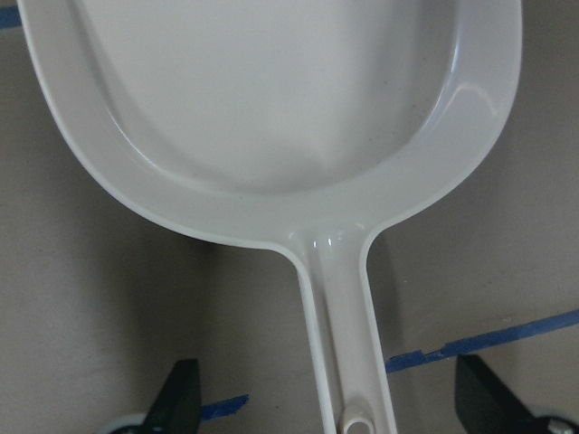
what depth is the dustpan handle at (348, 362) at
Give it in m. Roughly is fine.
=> 0.18
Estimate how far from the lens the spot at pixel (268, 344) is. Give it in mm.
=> 248
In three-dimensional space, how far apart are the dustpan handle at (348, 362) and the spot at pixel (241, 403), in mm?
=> 103
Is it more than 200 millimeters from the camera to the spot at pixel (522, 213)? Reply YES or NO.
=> YES
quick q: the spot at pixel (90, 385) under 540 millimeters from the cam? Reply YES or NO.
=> YES
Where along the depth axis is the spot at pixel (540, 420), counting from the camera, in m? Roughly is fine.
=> 0.10
